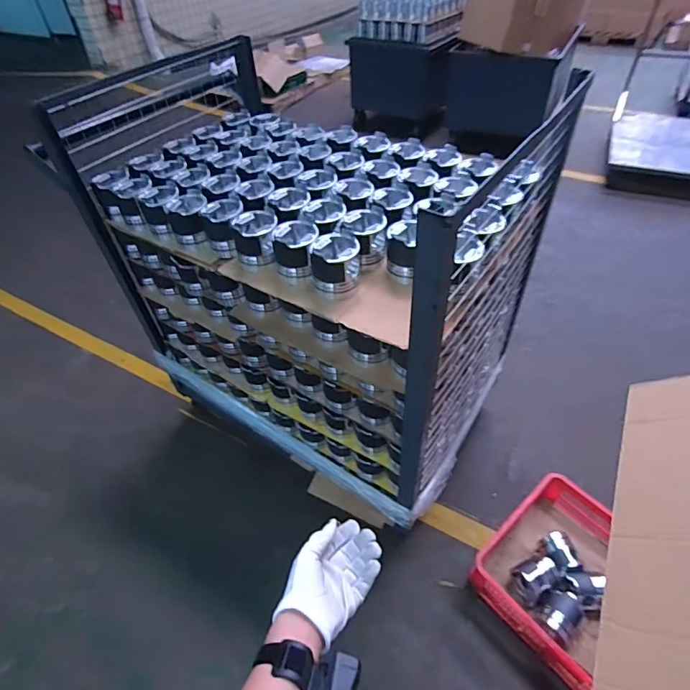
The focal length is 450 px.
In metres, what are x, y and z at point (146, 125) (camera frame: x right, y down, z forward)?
(-0.561, -0.622, 1.267)

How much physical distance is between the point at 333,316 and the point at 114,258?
0.837 meters

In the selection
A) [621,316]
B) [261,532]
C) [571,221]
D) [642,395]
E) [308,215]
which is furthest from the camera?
[571,221]

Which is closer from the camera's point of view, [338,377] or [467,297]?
[467,297]

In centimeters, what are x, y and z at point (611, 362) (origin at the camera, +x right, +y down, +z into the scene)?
(120.1, 7.9, 201.7)

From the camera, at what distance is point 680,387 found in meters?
0.661

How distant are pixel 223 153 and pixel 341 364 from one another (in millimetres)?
703

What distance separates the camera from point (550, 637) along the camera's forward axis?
3.717 ft

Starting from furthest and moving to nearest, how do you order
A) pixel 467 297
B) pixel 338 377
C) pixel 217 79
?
1. pixel 217 79
2. pixel 338 377
3. pixel 467 297

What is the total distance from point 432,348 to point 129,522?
143.2cm

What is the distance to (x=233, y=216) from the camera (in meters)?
1.003

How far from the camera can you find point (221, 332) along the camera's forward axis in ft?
4.117

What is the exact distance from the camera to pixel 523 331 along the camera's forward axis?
2071mm

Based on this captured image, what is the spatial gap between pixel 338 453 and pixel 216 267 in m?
0.622

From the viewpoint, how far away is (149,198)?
110.1 cm

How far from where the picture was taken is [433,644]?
1.279 metres

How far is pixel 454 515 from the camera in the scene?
1.432m

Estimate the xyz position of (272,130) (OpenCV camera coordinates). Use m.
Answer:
(-0.218, -0.640, 1.333)

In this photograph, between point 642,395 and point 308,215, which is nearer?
point 642,395

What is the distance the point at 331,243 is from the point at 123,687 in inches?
56.27

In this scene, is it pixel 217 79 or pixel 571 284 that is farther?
pixel 571 284

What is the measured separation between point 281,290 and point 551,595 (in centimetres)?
109.5

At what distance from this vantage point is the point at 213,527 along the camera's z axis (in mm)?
1605
